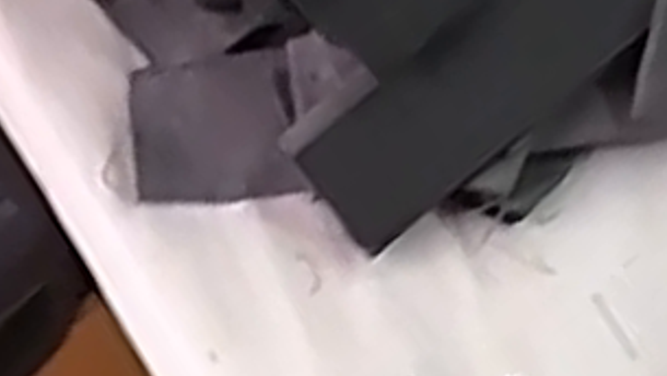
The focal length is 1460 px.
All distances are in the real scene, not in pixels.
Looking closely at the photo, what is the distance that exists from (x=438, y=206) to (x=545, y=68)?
0.168ft

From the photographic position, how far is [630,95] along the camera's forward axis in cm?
43.2

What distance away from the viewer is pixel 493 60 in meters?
0.421

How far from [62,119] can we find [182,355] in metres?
0.087

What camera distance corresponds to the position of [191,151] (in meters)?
0.443

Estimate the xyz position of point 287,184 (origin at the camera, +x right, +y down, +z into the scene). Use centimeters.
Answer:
(-1.4, -0.1, 44.4)

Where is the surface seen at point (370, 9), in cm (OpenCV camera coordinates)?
(1.1, -5.1, 41.9)

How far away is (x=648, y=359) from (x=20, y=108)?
0.207 m

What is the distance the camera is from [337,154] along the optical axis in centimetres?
42.6

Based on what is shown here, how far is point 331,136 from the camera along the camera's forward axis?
1.398ft

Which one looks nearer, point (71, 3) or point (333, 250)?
point (333, 250)

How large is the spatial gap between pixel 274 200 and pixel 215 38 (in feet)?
0.179

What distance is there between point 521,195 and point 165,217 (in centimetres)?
10.6

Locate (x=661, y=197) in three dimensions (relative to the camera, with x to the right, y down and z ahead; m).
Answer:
(0.099, 0.003, 0.436)

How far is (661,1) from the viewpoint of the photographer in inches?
16.50

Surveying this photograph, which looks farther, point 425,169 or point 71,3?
point 71,3

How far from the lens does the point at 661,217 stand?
43.2 centimetres

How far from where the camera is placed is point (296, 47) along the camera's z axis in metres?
0.443

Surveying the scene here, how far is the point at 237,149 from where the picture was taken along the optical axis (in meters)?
0.441

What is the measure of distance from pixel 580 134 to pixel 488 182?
3.3cm

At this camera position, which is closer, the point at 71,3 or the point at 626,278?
the point at 626,278
